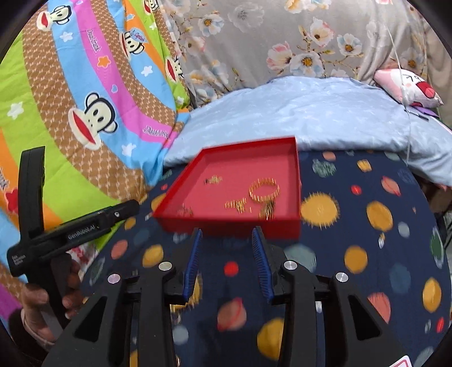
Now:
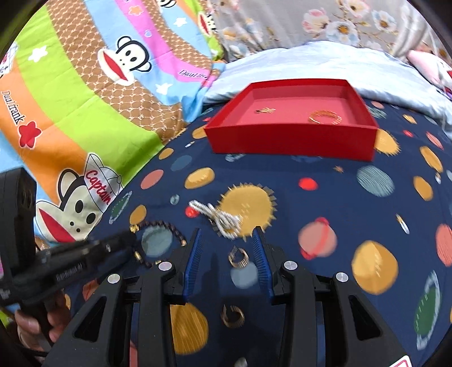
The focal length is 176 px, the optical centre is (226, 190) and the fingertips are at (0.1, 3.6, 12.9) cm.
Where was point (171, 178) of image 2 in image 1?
[133, 252]
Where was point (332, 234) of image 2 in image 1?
[244, 312]
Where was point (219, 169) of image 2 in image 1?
[167, 249]
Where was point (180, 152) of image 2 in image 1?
[140, 224]
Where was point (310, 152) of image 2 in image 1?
[241, 234]
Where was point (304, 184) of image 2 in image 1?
[228, 269]
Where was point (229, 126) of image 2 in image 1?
[170, 217]
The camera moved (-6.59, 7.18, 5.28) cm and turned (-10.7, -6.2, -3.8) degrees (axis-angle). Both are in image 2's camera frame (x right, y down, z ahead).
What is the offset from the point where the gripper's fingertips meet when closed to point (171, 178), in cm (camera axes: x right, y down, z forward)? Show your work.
Match in image 1: (133, 252)
Lens distortion: too large to triangulate
Estimated depth ≈ 27.7 cm
Right of the camera ≈ -9.2 cm
Down from the camera ≈ -1.9 cm
From the fingertips = (right, down, depth) − fingertips = (-9.2, -1.9, 27.7) − (0.1, 3.6, 12.9) = (-9.3, -5.5, 14.8) cm
Would closing now pinch that exact spot? no
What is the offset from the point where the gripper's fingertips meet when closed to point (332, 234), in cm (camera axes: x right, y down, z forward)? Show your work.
Match in image 1: (244, 312)
Lens distortion: too large to triangulate
Estimated depth ≈ 13.6 cm
Right of the camera ≈ 9.7 cm
Down from the camera ≈ 4.0 cm
From the fingertips = (right, down, depth) − fingertips = (9.7, 4.0, 13.6) − (0.1, 3.6, 12.9) = (9.6, 0.4, 0.7) cm
Would closing now pinch that exact spot? no
